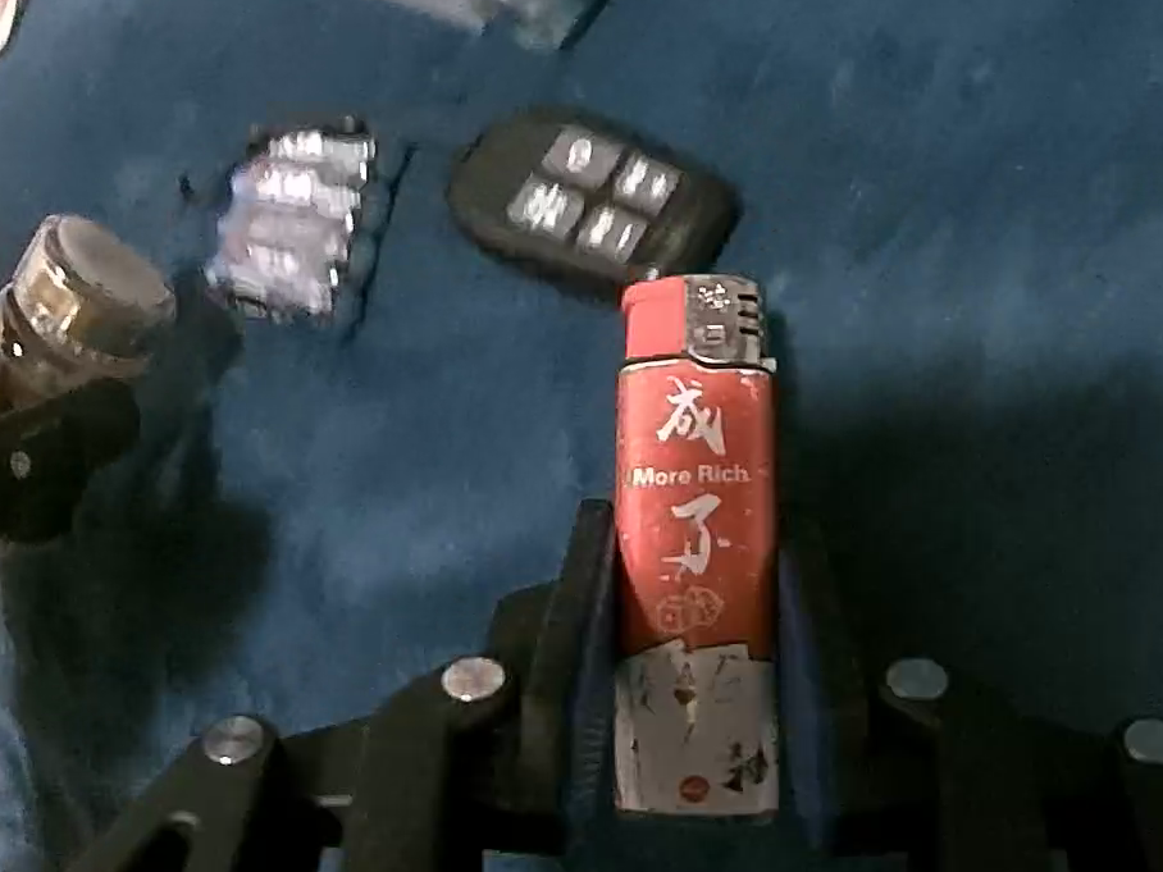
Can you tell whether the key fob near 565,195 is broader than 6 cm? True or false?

False

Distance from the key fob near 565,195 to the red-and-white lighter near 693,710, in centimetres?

About 9.7 cm

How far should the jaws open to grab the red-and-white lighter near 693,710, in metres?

About 0.021 m

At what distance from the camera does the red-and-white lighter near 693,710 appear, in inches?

About 3.9 in

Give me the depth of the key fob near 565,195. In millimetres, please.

About 150 mm

